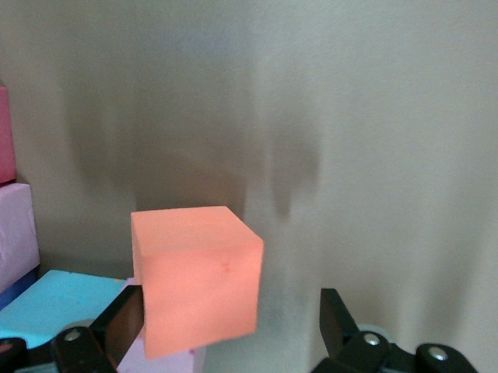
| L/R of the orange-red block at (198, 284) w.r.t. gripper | left |
